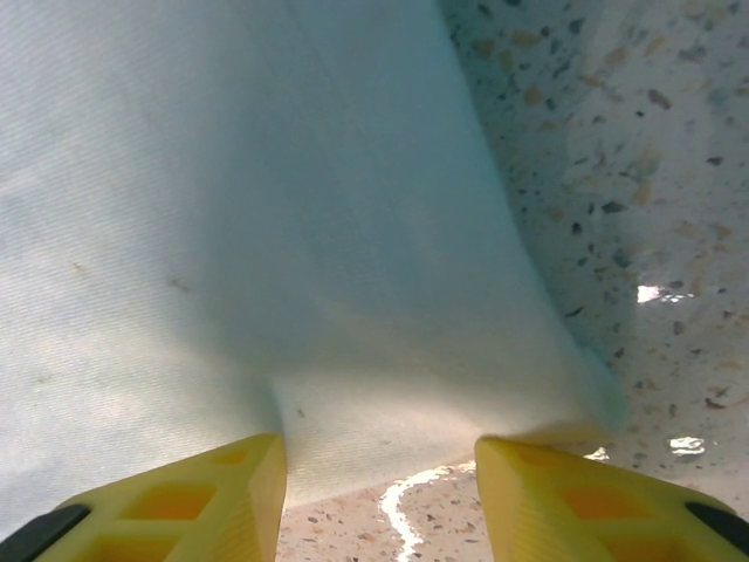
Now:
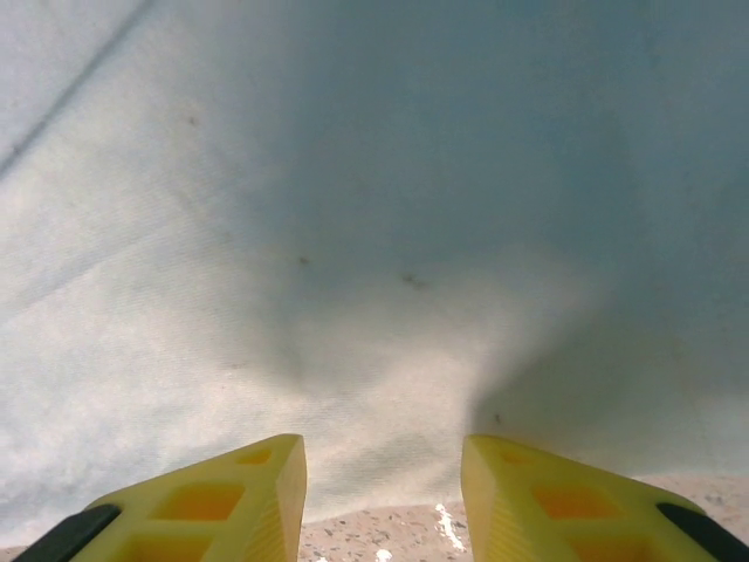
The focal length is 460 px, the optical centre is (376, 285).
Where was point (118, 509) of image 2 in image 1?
on the gripper
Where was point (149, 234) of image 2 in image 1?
out of view
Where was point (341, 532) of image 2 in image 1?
out of view
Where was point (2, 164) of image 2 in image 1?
out of view
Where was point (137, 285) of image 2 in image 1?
out of view
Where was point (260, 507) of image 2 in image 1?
on the gripper
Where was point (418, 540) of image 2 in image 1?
out of view
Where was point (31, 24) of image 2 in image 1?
out of view
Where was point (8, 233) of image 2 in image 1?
out of view
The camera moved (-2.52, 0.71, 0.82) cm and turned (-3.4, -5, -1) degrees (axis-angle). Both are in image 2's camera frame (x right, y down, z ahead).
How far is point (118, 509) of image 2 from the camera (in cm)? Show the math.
Match in image 1: it moves with the camera, so can't triangulate
Depth by eye: about 6.2 cm
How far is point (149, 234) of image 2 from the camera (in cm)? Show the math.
Match in image 1: out of view, so can't triangulate
Depth by eye: about 9.3 cm
